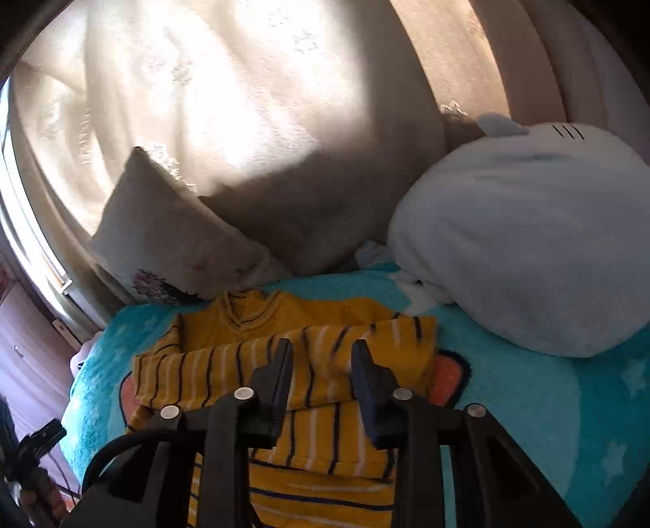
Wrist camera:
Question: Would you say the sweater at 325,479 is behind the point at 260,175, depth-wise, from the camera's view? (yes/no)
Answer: No

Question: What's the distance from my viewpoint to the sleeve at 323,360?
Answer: The sleeve at 323,360 sits about 20.7 centimetres away.

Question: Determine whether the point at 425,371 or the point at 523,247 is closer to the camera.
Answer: The point at 523,247 is closest.

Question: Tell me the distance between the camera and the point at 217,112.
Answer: Estimated at 25.9 centimetres.

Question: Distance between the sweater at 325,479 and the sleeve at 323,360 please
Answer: Around 10.5 centimetres.

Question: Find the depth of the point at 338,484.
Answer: 14.6 centimetres or so.

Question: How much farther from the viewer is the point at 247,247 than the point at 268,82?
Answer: By about 14.2 centimetres.

